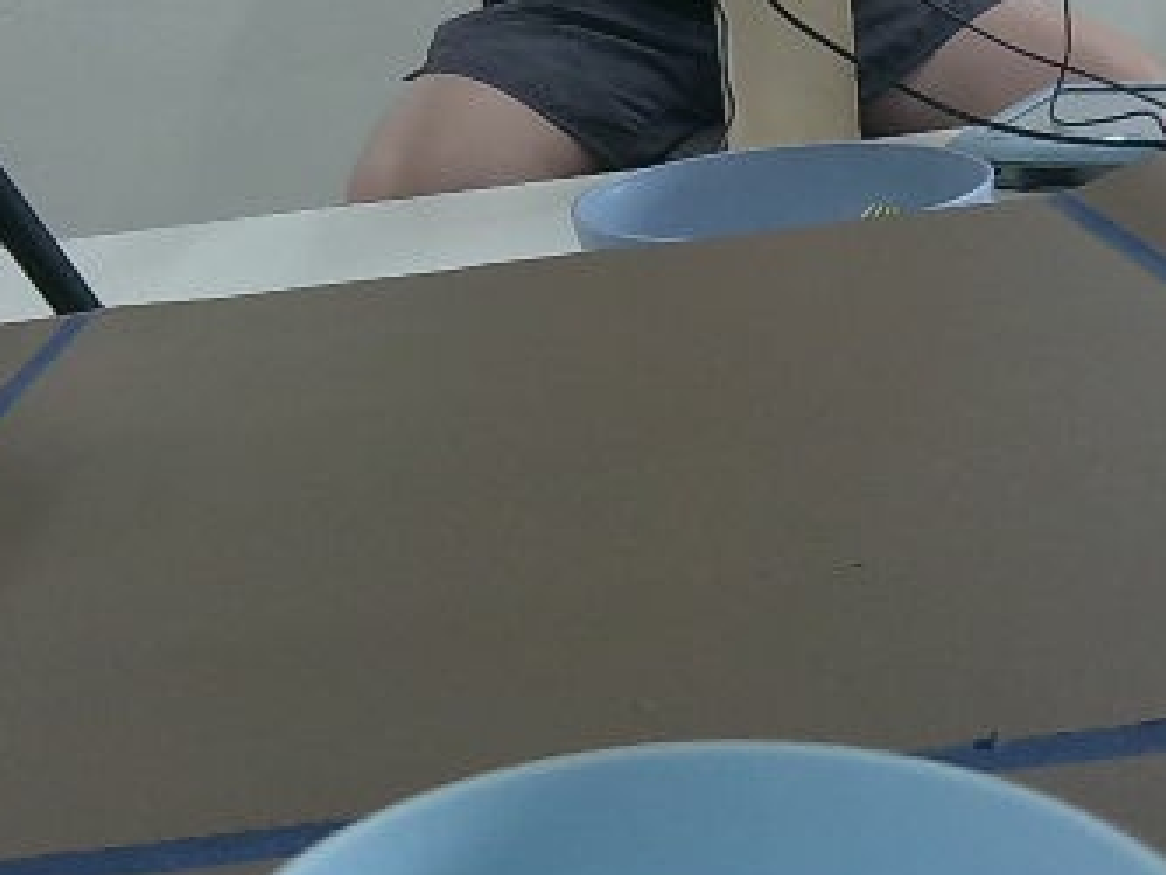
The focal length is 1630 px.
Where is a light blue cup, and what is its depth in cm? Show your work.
Location: (779, 187)
Opposite edges: (571, 212), (985, 162)
Apparent size = sqrt((985 - 571)^2 + (212 - 162)^2) = 417 px
Physical size ≈ 19.8 cm
Depth = focal length * physical size / apparent size = 1630 * 19.8 / 417 = 77.4 cm
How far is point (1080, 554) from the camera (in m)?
0.356
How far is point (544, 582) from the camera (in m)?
0.375
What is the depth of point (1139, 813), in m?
0.266
